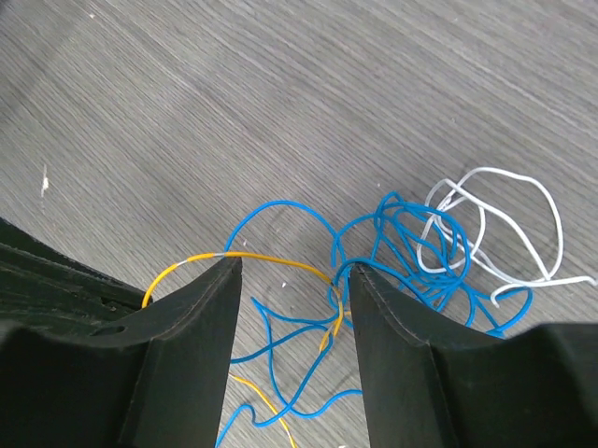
depth to pixel (306, 206) = 20.9 cm
range to pixel (376, 157) = 20.1 cm
pixel (149, 29) depth from viewpoint = 24.6 cm
depth to pixel (363, 33) = 20.5 cm
camera-to-pixel (244, 341) distance = 21.8 cm
measured distance pixel (149, 29) to pixel (376, 157) = 17.9 cm
